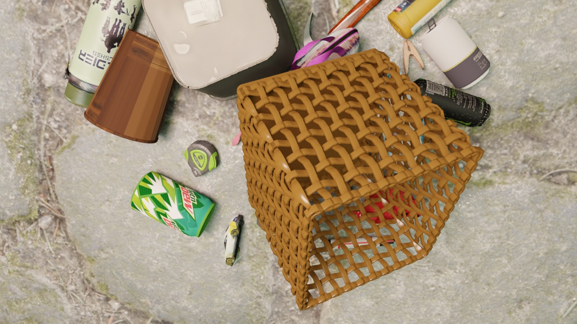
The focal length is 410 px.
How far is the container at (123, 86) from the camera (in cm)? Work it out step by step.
Edge pixels: (156, 41), (110, 133)
Physical size across the view ≈ 18.5 cm
Apparent size = √((156 − 110)² + (133 − 41)²) = 103 px
Depth = focal length × physical size ÷ apparent size = 410 × 18.5 ÷ 103 = 73.6 cm
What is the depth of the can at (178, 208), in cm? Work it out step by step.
Edge pixels: (136, 186), (208, 221)
Physical size across the view ≈ 15.8 cm
Apparent size = √((208 − 136)² + (221 − 186)²) = 80 px
Depth = focal length × physical size ÷ apparent size = 410 × 15.8 ÷ 80 = 81.0 cm
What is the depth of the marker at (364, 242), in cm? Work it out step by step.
Edge pixels: (336, 246), (394, 241)
Physical size across the view ≈ 11.6 cm
Apparent size = √((394 − 336)² + (246 − 241)²) = 58 px
Depth = focal length × physical size ÷ apparent size = 410 × 11.6 ÷ 58 = 82.0 cm
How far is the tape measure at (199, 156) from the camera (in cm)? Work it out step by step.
Edge pixels: (194, 141), (209, 170)
Physical size across the view ≈ 6.4 cm
Apparent size = √((209 − 194)² + (170 − 141)²) = 33 px
Depth = focal length × physical size ÷ apparent size = 410 × 6.4 ÷ 33 = 79.5 cm
